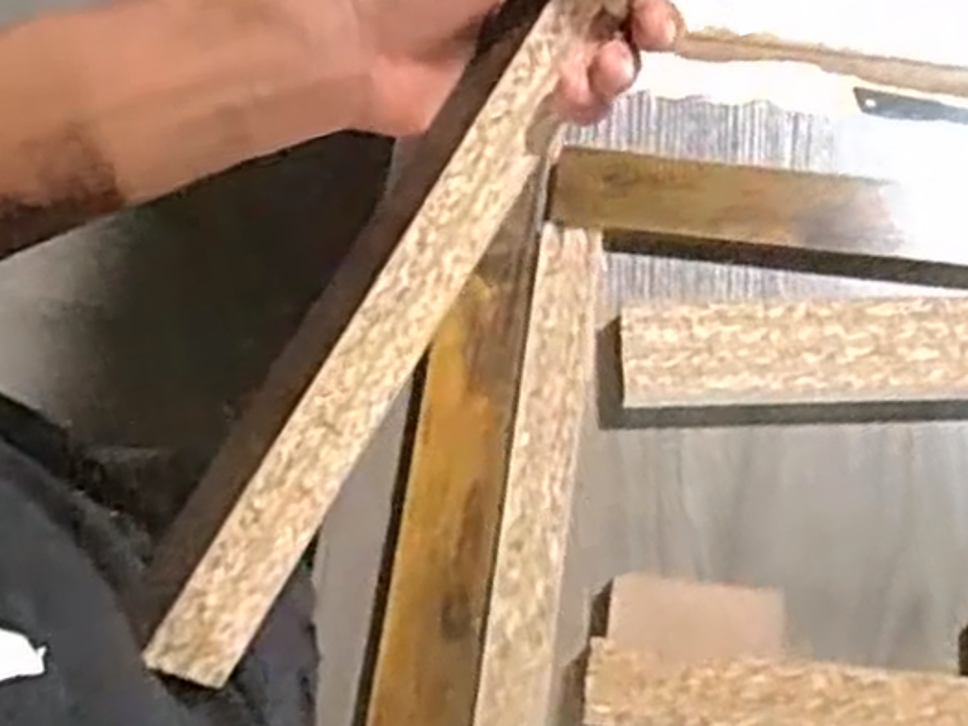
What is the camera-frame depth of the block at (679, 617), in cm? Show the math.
Opposite edges: (604, 610), (785, 634)
Physical size across the view ~ 8.7 cm
Size in pixels = sqrt((785 - 604)**2 + (634 - 610)**2) = 183 px
Focal length ~ 1260 px
Distance = focal length * physical size / size in pixels = 1260 * 8.7 / 183 = 59.9 cm
